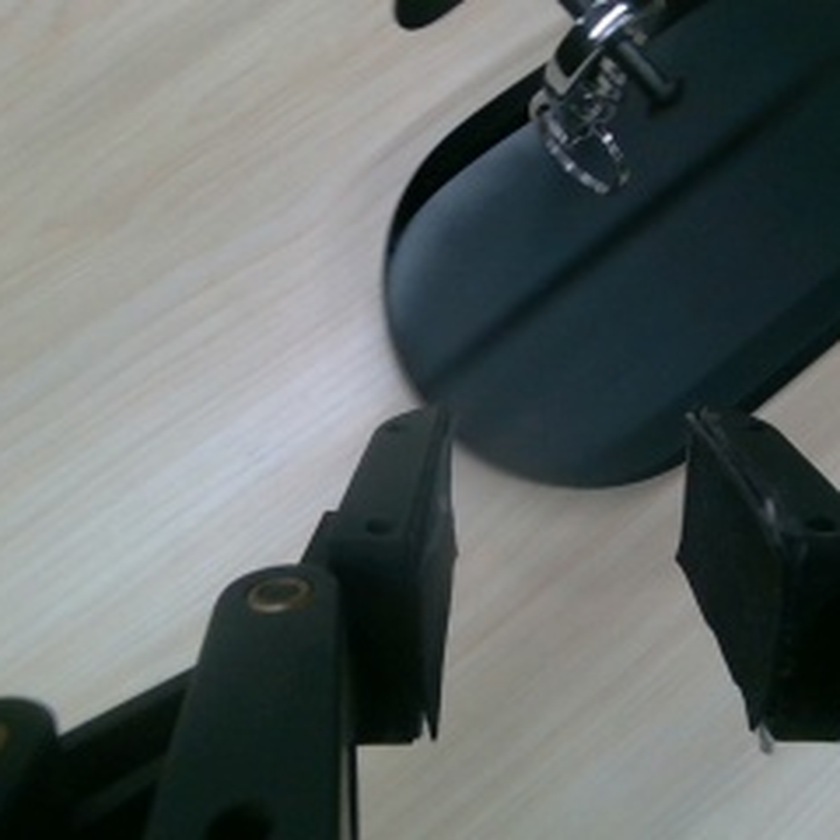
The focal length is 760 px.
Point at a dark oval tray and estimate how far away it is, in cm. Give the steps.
Location: (596, 313)
Edges: (632, 97), (815, 358)
Apparent size = √((815 − 632)² + (358 − 97)²) = 319 px
Actual size ≈ 13.6 cm
Depth = focal length × actual size ÷ apparent size = 760 × 13.6 ÷ 319 = 32.4 cm
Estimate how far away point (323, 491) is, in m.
0.29
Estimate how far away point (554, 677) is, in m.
0.29
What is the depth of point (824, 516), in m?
0.08
